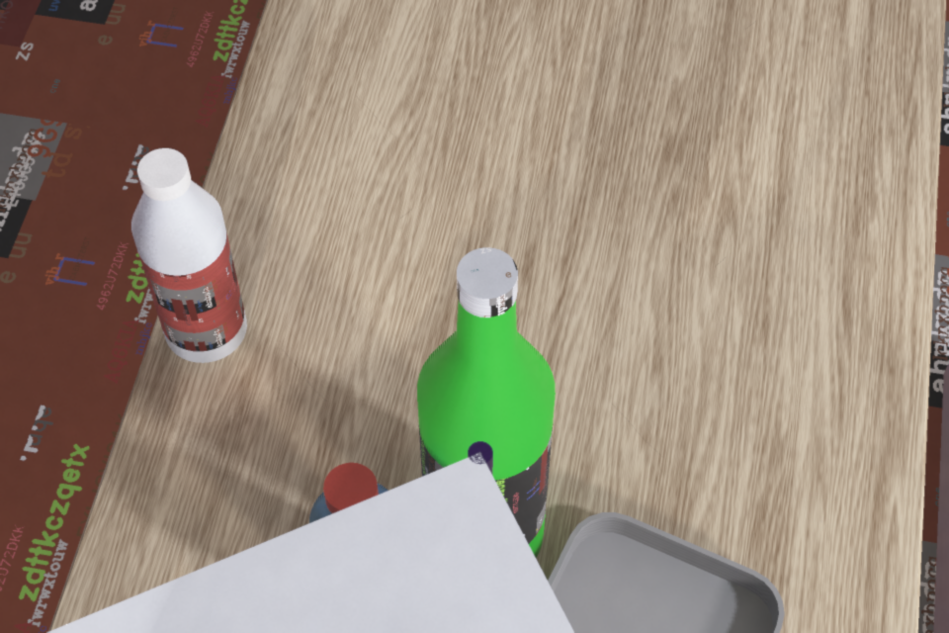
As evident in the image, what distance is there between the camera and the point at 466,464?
507 mm

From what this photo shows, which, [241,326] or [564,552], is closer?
[564,552]

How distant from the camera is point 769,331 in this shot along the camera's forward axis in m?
1.121

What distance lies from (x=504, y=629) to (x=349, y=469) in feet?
1.416

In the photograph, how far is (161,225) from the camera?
987 millimetres

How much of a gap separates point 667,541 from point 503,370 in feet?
0.776

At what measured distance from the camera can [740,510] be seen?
3.439 feet

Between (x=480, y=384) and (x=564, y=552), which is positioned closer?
(x=480, y=384)

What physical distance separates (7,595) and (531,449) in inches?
38.82

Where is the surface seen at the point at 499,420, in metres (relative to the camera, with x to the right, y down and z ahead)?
(0.013, 0.055, 0.852)

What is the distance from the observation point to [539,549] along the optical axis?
1.028 m

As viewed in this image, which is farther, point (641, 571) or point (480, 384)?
point (641, 571)

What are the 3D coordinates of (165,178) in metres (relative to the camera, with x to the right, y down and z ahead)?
(-0.185, -0.083, 0.965)

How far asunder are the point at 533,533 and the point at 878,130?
1.464 feet

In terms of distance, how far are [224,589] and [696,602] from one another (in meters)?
0.577

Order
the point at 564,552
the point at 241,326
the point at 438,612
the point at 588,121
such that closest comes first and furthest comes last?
the point at 438,612, the point at 564,552, the point at 241,326, the point at 588,121

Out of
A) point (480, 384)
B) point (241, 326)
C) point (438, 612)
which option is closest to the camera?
point (438, 612)

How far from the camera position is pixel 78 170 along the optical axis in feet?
6.514

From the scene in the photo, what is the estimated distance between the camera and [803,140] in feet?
3.969

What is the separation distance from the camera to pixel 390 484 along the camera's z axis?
1059 millimetres

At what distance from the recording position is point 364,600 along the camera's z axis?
0.483 m

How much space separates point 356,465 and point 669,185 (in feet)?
1.302

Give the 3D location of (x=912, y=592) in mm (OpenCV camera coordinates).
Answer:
(277, 175, 1018)
